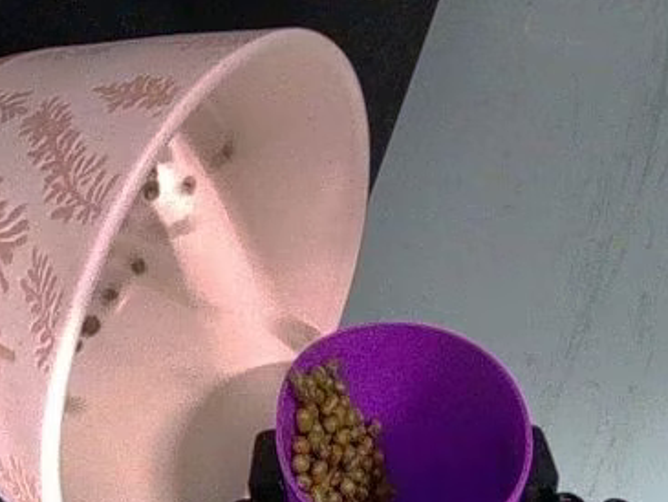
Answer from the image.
Q1. How far away does the cup at 405,455 sit from the point where this was shot?
A1. 0.176m from the camera.

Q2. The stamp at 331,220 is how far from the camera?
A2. I don't see the stamp anywhere in the frame.

